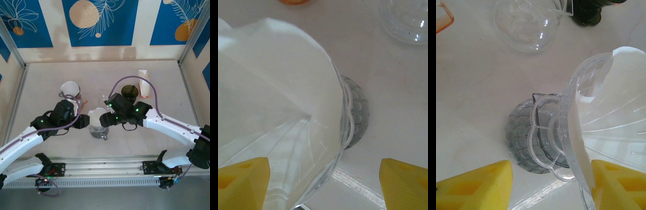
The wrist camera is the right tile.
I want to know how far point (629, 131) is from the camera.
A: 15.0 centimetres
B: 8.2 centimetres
A: 15.0 centimetres
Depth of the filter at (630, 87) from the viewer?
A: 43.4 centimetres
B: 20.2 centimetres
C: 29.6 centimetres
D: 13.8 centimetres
D: 13.8 centimetres
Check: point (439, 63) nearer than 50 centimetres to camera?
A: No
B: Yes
B: Yes
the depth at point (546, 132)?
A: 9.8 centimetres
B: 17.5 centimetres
B: 17.5 centimetres
